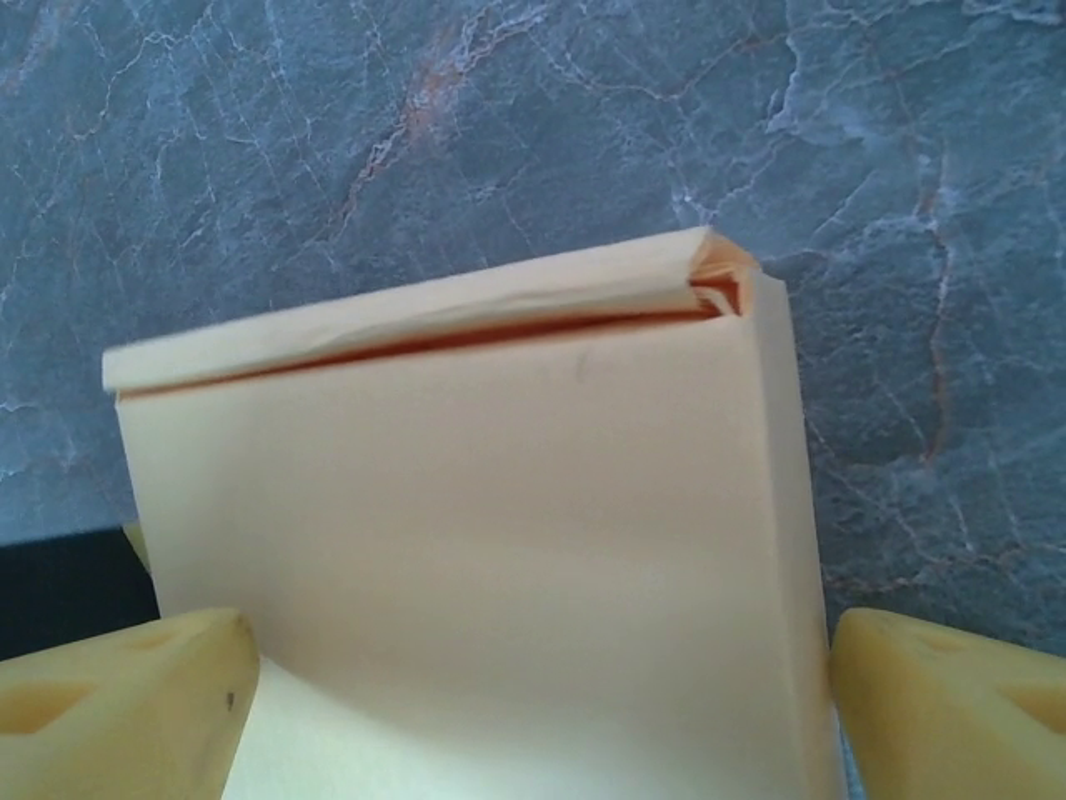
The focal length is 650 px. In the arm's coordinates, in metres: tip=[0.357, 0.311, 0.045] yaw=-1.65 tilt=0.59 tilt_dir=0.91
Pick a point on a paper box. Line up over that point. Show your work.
Paper box: at (467, 500)
Where the gripper would land: (542, 639)
Offset right in the picture ≈ -0.003 m
Offset up in the picture ≈ 0.024 m
Picture right, in the arm's axes = (cos(yaw), sin(yaw)) = (cos(-1.65), sin(-1.65)) = (-0.079, -0.997)
Picture up, in the arm's axes = (-sin(yaw), cos(yaw)) = (0.997, -0.079)
Move = offset right × picture right + offset up × picture up = -0.003 × (-0.079, -0.997) + 0.024 × (0.997, -0.079) = (0.024, 0.001) m
New position = tip + move = (0.357, 0.311) + (0.024, 0.001) = (0.381, 0.312) m
Distance to move = √(0.024² + 0.001²) = 0.024 m
Already lined up (within 0.02 m)? 0.024 ≥ 0.02, so no
